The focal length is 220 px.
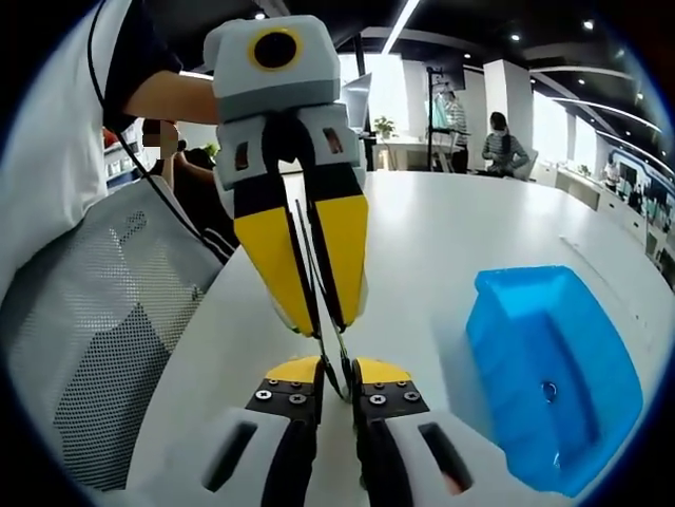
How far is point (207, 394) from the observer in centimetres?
12.1

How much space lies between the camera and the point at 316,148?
3.73 inches

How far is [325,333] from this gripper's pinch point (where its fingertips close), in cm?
4.9

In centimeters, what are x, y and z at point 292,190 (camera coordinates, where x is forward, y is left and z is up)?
(54.6, 12.0, 17.8)

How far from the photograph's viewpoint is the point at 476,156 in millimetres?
3279

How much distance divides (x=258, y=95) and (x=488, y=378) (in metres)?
0.210

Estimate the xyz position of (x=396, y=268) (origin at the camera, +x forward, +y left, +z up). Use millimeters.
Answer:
(237, -62, -10)

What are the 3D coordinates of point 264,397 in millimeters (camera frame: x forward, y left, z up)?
(66, 27, -50)

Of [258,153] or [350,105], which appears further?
[350,105]

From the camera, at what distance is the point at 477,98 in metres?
2.697

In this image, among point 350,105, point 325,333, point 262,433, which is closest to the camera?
point 262,433

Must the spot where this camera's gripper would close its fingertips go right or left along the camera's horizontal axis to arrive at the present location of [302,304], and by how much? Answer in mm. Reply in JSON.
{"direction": "left", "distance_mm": 19}

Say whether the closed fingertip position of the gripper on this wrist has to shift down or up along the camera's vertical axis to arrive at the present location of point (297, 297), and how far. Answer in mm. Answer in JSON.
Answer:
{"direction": "up", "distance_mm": 47}

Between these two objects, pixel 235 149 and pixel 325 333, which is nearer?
pixel 235 149

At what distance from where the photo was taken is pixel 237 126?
89mm

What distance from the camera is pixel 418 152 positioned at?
2354 millimetres

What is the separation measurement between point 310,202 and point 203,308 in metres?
0.186

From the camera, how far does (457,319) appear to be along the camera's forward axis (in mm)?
168

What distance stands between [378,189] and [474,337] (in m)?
0.422

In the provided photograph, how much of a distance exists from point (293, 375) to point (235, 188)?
0.087 m

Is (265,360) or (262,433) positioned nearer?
(262,433)

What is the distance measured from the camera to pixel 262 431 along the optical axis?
0.150ft

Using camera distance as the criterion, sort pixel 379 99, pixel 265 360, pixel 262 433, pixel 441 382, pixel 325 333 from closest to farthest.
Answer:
1. pixel 262 433
2. pixel 441 382
3. pixel 265 360
4. pixel 325 333
5. pixel 379 99

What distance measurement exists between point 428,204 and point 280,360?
37.8 cm

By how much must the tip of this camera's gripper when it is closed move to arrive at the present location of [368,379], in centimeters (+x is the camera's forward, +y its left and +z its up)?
(-4.0, -0.9, 1.0)

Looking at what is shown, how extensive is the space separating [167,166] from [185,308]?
91.0 centimetres

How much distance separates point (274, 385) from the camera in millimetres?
77
